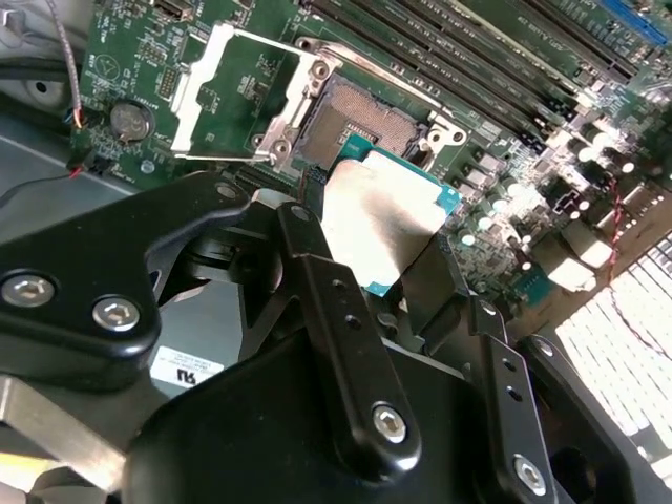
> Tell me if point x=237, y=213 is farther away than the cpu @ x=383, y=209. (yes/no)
no
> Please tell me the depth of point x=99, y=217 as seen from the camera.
About 0.078 meters.
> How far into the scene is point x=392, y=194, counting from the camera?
I'd estimate 0.146 meters.
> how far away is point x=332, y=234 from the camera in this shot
Somewhere near 0.149 meters.
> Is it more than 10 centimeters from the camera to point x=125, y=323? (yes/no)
no
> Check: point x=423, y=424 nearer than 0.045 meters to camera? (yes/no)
no
